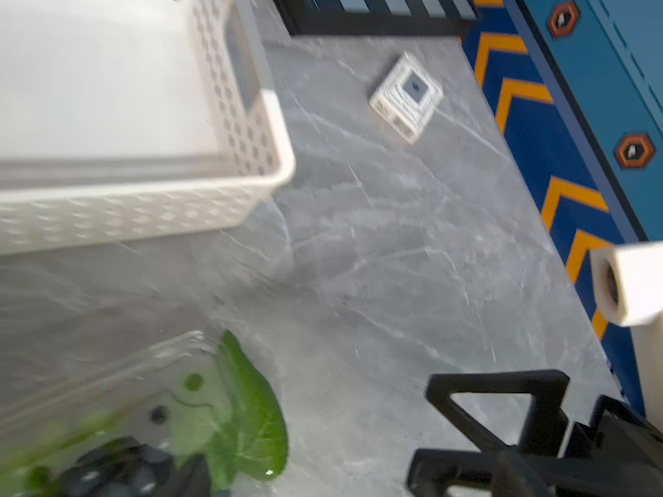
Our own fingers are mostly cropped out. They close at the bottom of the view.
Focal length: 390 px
<question>how do i move the hand so it points straight at the white basket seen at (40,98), left/right and up/down
I need it in inches. No need to be exact.</question>
<answer>Shift it 8 in left and 2 in up.</answer>
<question>How far off are the gripper fingertips from the green leaf seen at (263,432)? I need it in inches. No need to be exact.</question>
<answer>Roughly 5 in.</answer>
<question>Moving forward 3.6 in along where it's aimed, does the hand stay short of the white basket?</question>
<answer>yes</answer>
